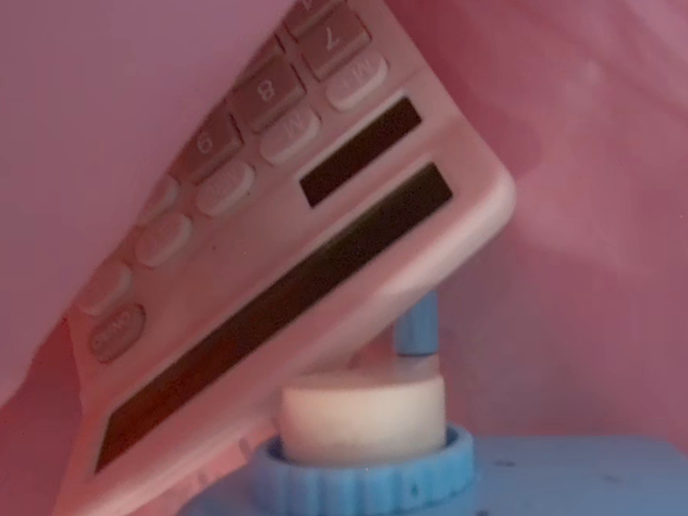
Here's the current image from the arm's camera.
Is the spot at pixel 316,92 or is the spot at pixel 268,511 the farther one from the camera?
the spot at pixel 316,92

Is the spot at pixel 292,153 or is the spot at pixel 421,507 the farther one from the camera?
the spot at pixel 292,153

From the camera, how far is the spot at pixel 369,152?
0.105m

